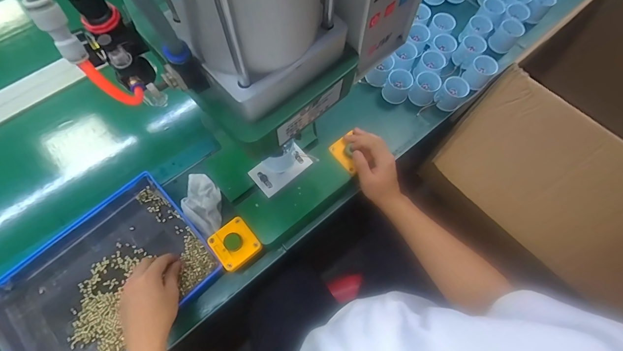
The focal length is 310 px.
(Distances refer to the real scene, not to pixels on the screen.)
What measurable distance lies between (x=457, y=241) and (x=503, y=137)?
0.24 metres

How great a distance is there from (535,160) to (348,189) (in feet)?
1.21

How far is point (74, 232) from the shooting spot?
0.55m

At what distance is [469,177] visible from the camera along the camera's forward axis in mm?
749

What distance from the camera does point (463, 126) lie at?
66.1 centimetres

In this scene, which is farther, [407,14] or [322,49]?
[407,14]

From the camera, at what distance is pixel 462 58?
0.70 meters

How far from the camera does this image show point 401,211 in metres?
0.57

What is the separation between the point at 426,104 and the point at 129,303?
2.191ft

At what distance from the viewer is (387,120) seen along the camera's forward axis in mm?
665

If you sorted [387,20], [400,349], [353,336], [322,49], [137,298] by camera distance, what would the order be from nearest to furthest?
[322,49] → [387,20] → [400,349] → [353,336] → [137,298]

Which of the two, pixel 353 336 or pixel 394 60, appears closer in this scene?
pixel 353 336

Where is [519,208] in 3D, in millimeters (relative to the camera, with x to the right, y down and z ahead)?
(477, 76, 704)

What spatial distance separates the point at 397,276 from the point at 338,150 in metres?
0.27

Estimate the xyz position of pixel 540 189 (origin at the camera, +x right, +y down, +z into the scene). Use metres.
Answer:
(0.477, 0.028, 0.641)

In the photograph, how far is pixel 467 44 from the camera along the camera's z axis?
692 mm

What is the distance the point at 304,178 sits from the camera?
0.54m

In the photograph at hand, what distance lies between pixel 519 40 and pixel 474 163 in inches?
14.17

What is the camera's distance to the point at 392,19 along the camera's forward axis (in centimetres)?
28.9

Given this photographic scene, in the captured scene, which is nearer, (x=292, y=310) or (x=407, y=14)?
(x=407, y=14)

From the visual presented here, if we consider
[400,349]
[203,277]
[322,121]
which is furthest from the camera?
[322,121]

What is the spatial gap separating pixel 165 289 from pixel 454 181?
0.68 m

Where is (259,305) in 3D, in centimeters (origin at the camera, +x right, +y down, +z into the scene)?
(-12.1, 30.3, 71.6)
